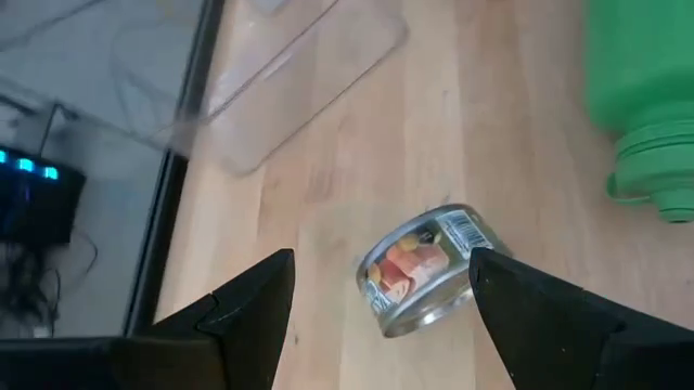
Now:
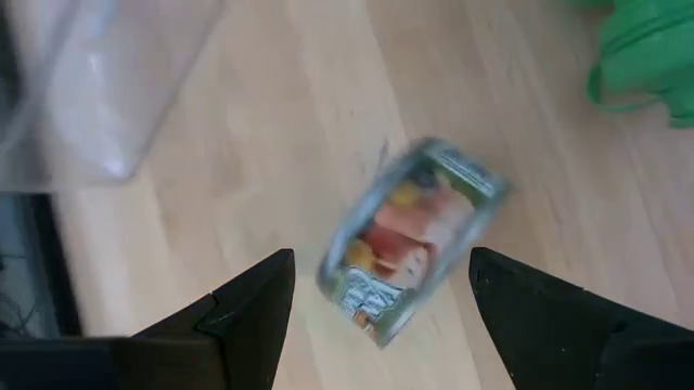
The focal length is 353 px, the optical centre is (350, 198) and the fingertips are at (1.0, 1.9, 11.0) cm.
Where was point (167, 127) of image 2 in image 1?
[291, 144]
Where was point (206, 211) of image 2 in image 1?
[296, 211]
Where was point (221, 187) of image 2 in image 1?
[313, 197]
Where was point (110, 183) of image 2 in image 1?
[231, 173]
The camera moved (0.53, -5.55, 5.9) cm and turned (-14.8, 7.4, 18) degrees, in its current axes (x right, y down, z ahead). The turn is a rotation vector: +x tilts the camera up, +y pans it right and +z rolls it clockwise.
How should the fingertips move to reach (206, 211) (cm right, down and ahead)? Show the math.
Match in image 1: (296, 211)
Lens distortion: small
With the camera's turn undone = (296, 211) rotated by (14.8, -7.4, -18) degrees = (240, 143)
Disparity in y = 143 - 211 = -68 px
Pixels from centre = 143 - 198 = -55 px
Depth = (focal length · move down - pixels from centre · move ahead) / disparity = (353 · (-5.55) - (-55) · 5.9) / (-68) = (-1959.15 - (-324.5)) / (-68) = -1634.65 / (-68) = 24.0 cm
Right of the camera = (x - centre x) · depth / focal length = (206 - 350) · 24.0 / 353 = -9.8 cm
Down from the camera = (y - centre y) · depth / focal length = (211 - 198) · 24.0 / 353 = 0.9 cm
From the fingertips = (right, down, depth) - fingertips = (-9.8, 0.9, 24.0) - (1.0, 1.9, 11.0) = (-10.8, -1.0, 13.0) cm
Between the fingers? no
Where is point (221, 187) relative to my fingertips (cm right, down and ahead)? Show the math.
Match in image 1: (313, 197)
Lens distortion: small
With the camera's turn undone = (313, 197) rotated by (14.8, -7.4, -18) degrees = (251, 124)
Disparity in y = 124 - 187 = -63 px
Pixels from centre = 124 - 198 = -74 px
Depth = (focal length · move down - pixels from centre · move ahead) / disparity = (353 · (-5.55) - (-74) · 5.9) / (-63) = (-1959.15 - (-436.6)) / (-63) = -1522.55 / (-63) = 24.2 cm
Right of the camera = (x - centre x) · depth / focal length = (221 - 350) · 24.2 / 353 = -8.8 cm
Down from the camera = (y - centre y) · depth / focal length = (187 - 198) · 24.2 / 353 = -0.8 cm
From the fingertips = (right, down, depth) - fingertips = (-8.8, -0.8, 24.2) - (1.0, 1.9, 11.0) = (-9.8, -2.7, 13.2) cm
Between the fingers? no
